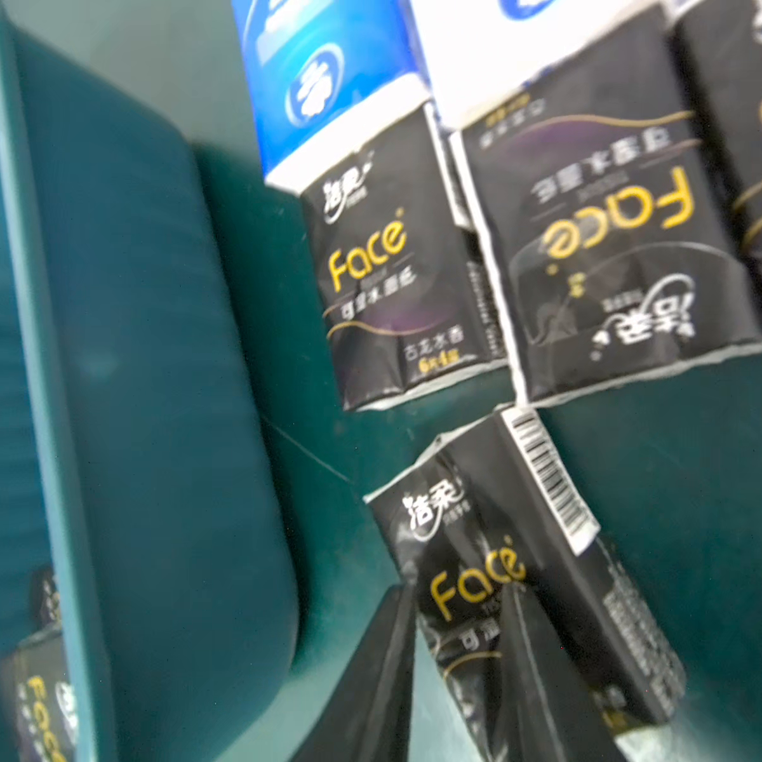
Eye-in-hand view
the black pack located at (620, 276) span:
2.4 inches
